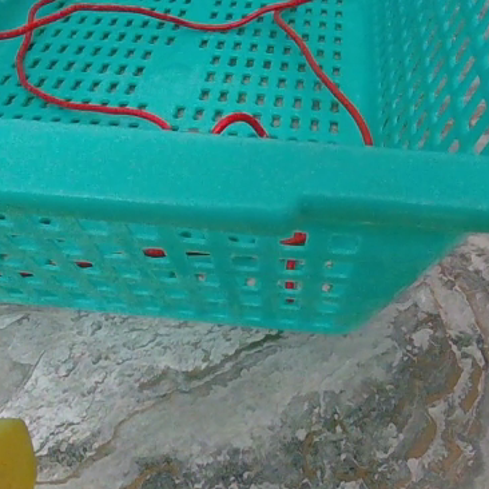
Could you work out how far sideways the hand must move to line up with the teal basket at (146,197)? Tell me briefly.
Answer:
2cm to the left or so.
